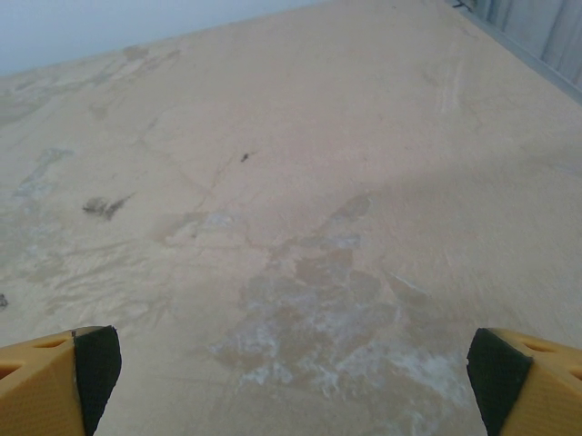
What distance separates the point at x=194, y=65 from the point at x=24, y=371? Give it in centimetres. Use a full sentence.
The segment joining the point at x=194, y=65 and the point at x=24, y=371 has a length of 33.8 centimetres.
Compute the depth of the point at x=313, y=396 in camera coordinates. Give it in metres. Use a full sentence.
The point at x=313, y=396 has a depth from the camera of 0.141 metres.
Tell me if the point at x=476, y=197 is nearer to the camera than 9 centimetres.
No.
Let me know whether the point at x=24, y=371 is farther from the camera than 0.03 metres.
Yes.
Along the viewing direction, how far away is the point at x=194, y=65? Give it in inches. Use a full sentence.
The range from the camera to the point at x=194, y=65 is 13.9 inches.
